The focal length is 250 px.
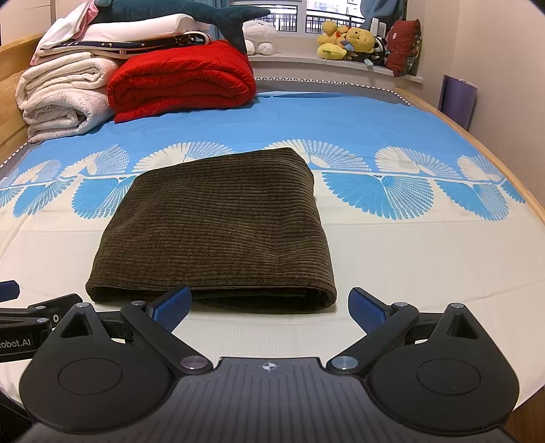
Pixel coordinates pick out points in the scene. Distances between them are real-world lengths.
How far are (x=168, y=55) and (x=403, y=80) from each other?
4.205 feet

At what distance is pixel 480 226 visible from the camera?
1.391ft

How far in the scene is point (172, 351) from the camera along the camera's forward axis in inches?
2.42

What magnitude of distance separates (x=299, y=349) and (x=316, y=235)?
0.15m

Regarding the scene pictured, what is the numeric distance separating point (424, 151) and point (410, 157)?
3.99 inches

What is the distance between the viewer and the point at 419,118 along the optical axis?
882mm

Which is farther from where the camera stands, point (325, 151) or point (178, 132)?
point (178, 132)

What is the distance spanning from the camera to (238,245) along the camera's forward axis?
0.32 meters

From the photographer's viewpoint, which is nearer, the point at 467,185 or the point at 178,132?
the point at 467,185

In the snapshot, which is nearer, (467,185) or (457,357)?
(457,357)

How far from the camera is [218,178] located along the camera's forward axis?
0.39 meters

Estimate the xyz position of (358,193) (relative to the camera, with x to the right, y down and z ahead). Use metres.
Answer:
(0.176, -0.075, 0.490)

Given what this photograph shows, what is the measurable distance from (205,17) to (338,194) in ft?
3.08

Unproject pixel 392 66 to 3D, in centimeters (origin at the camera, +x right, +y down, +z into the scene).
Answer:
(71.2, -96.3, 114.5)

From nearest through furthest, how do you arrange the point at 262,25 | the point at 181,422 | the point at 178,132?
the point at 181,422 → the point at 178,132 → the point at 262,25

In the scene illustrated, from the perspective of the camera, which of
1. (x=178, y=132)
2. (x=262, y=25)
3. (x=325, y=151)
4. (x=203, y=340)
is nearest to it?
(x=203, y=340)

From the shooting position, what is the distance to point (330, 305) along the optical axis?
1.004ft

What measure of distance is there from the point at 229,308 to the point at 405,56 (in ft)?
5.09

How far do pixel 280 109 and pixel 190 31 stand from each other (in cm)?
51.5

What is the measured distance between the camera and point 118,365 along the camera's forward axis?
0.163 ft

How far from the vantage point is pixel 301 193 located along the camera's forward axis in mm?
379

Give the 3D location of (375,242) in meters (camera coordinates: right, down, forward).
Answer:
(0.171, 0.019, 0.395)

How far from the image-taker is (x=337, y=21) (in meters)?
1.53
